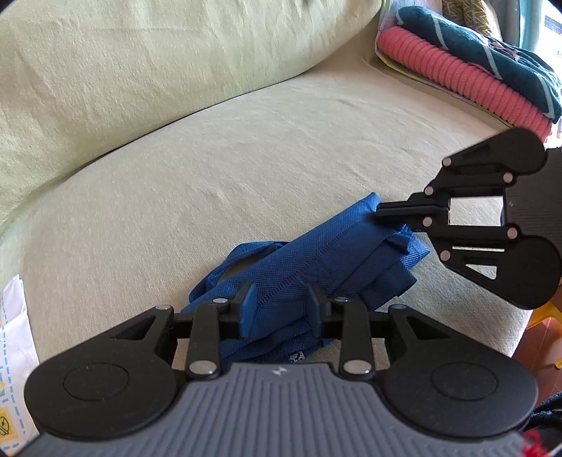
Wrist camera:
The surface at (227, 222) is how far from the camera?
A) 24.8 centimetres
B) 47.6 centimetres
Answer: A
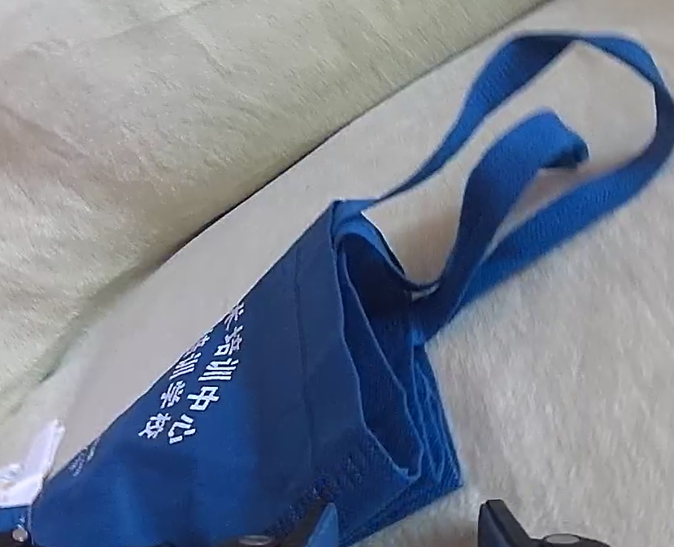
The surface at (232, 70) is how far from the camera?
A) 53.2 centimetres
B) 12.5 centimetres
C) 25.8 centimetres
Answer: A
